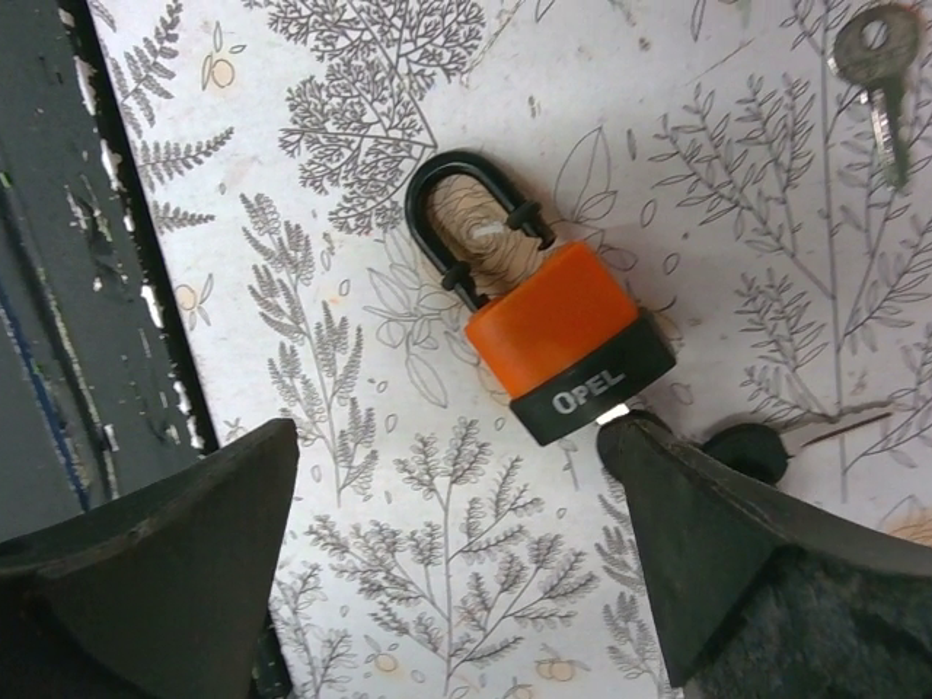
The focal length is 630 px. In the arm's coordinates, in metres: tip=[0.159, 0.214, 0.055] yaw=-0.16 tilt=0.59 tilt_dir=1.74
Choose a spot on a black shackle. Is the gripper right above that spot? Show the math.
Black shackle: pixel (449, 163)
Going straight down, the gripper lands at: (494, 363)
Gap right in the picture ≈ -0.014 m
Gap up in the picture ≈ 0.061 m
Picture right, in the arm's axes = (cos(yaw), sin(yaw)) = (cos(-0.16), sin(-0.16)) = (0.987, -0.159)
Picture up, in the arm's axes = (-sin(yaw), cos(yaw)) = (0.159, 0.987)
Move = gap right × picture right + gap up × picture up = -0.014 × (0.987, -0.159) + 0.061 × (0.159, 0.987) = (-0.004, 0.062) m
Goal = tip + move = (0.159, 0.214) + (-0.004, 0.062) = (0.155, 0.276) m
Length of the move = √((-0.004)² + 0.062²) = 0.062 m
Lined up (within 0.02 m)? 0.062 ≥ 0.02, so no
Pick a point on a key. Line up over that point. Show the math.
Key: pixel (878, 40)
Going straight down, the gripper lands at: (494, 363)
Gap right in the picture ≈ 0.092 m
Gap up in the picture ≈ 0.089 m
Picture right, in the arm's axes = (cos(yaw), sin(yaw)) = (cos(-0.16), sin(-0.16)) = (0.987, -0.159)
Picture up, in the arm's axes = (-sin(yaw), cos(yaw)) = (0.159, 0.987)
Move = gap right × picture right + gap up × picture up = 0.092 × (0.987, -0.159) + 0.089 × (0.159, 0.987) = (0.105, 0.073) m
Goal = tip + move = (0.159, 0.214) + (0.105, 0.073) = (0.264, 0.287) m
Length of the move = √(0.105² + 0.073²) = 0.128 m
Lined up already (within 0.02 m)? 0.128 ≥ 0.02, so no
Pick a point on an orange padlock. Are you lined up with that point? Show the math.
Orange padlock: pixel (573, 348)
Going straight down, the gripper lands at: (494, 363)
Gap right in the picture ≈ 0.024 m
Gap up in the picture ≈ 0.014 m
Picture right, in the arm's axes = (cos(yaw), sin(yaw)) = (cos(-0.16), sin(-0.16)) = (0.987, -0.159)
Picture up, in the arm's axes = (-sin(yaw), cos(yaw)) = (0.159, 0.987)
Move = gap right × picture right + gap up × picture up = 0.024 × (0.987, -0.159) + 0.014 × (0.159, 0.987) = (0.026, 0.010) m
Goal = tip + move = (0.159, 0.214) + (0.026, 0.010) = (0.185, 0.224) m
Length of the move = √(0.026² + 0.010²) = 0.028 m
Lined up (within 0.02 m)? 0.028 ≥ 0.02, so no
